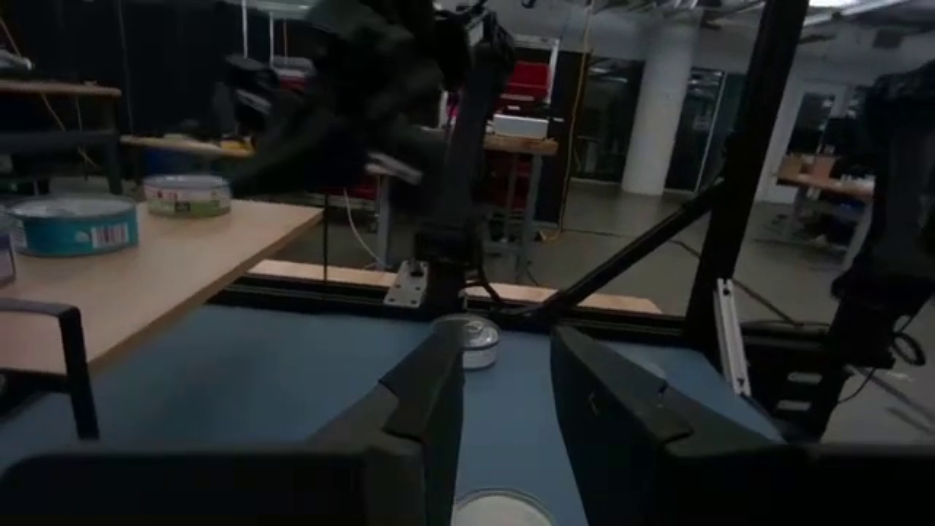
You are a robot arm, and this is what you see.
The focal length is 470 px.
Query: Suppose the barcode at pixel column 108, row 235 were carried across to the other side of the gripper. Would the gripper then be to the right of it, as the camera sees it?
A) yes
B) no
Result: B)
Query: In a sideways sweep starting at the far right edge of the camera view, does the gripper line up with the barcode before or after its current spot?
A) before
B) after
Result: B)
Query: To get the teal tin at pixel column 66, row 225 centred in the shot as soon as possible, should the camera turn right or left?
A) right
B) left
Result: B)
